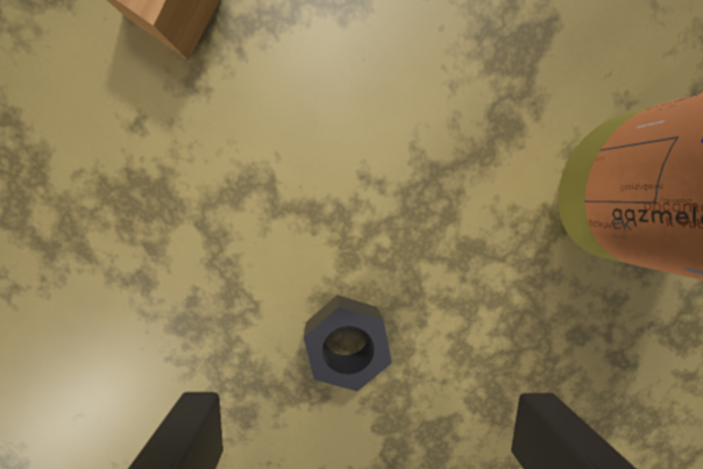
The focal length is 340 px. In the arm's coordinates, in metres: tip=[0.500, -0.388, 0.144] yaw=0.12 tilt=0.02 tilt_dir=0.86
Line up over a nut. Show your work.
Nut: pixel (350, 364)
Spot straight below the gripper: (349, 320)
Gap right in the picture: about 0.001 m
Gap up in the picture: about -0.017 m
Picture right, in the arm's axes = (cos(yaw), sin(yaw)) = (cos(0.12), sin(0.12)) = (0.993, 0.120)
Picture up, in the arm's axes = (-sin(yaw), cos(yaw)) = (-0.120, 0.993)
Move = gap right * picture right + gap up * picture up = 0.001 * (0.993, 0.120) + (-0.017) * (-0.120, 0.993) = (0.003, -0.017) m
Target = tip + move = (0.500, -0.388) + (0.003, -0.017) = (0.503, -0.405) m
Distance to move = sqrt(0.003^2 + (-0.017)^2) = 0.017 m
Already lined up (within 0.02 m)? 0.017 < 0.02, so yes
